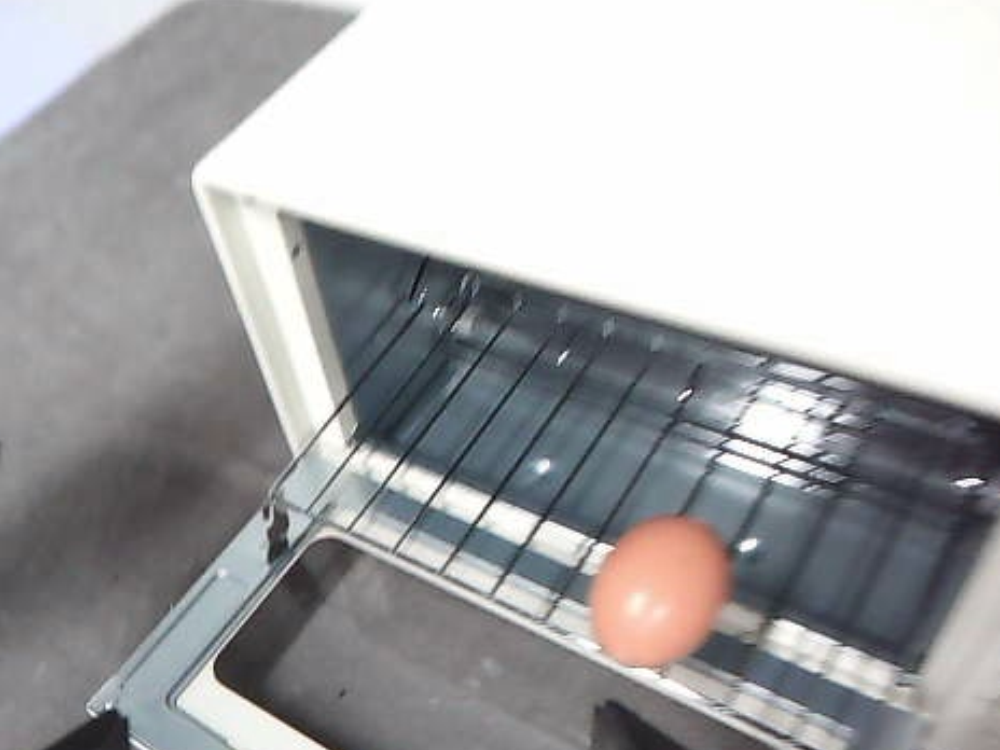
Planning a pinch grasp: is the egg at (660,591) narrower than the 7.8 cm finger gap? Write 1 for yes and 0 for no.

1

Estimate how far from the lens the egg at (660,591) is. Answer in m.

Its depth is about 0.334 m.

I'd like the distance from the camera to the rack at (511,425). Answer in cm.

Looks like 49.5 cm.

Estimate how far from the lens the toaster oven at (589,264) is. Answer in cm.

I'd say 28.7 cm.

